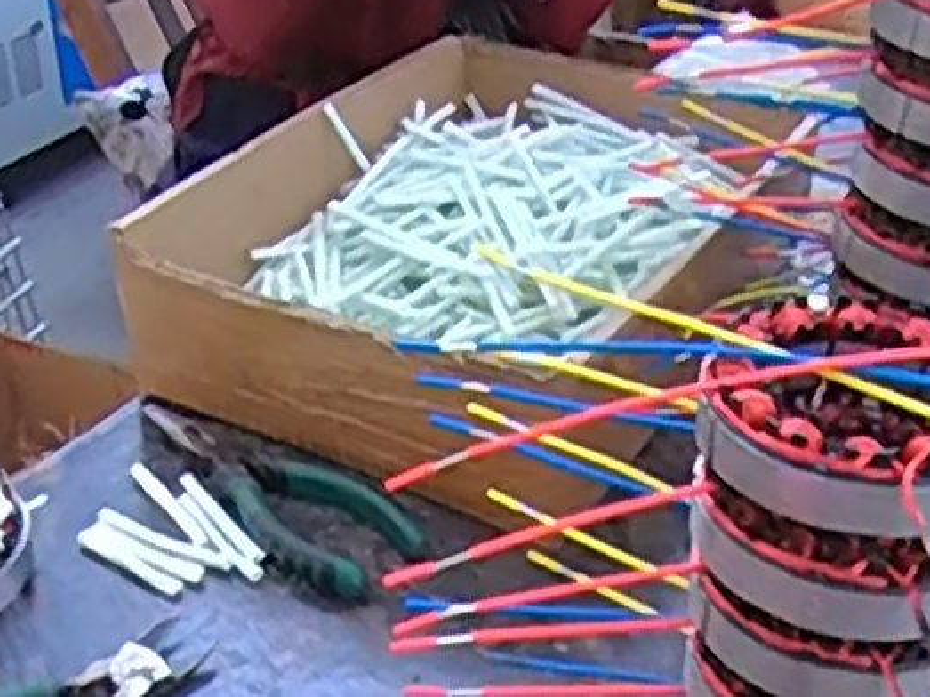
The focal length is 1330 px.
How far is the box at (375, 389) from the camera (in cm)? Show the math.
Edges: (111, 261), (771, 261)
True size ~ 35.5 cm
Size in pixels = 771 - 111 = 660 px
Depth = focal length * true size / size in pixels = 1330 * 35.5 / 660 = 71.5 cm
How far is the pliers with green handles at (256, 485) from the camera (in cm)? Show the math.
Edges: (151, 402), (404, 559)
True size ~ 13.1 cm
Size in pixels = sqrt((404 - 151)**2 + (559 - 402)**2) = 298 px
Depth = focal length * true size / size in pixels = 1330 * 13.1 / 298 = 58.5 cm
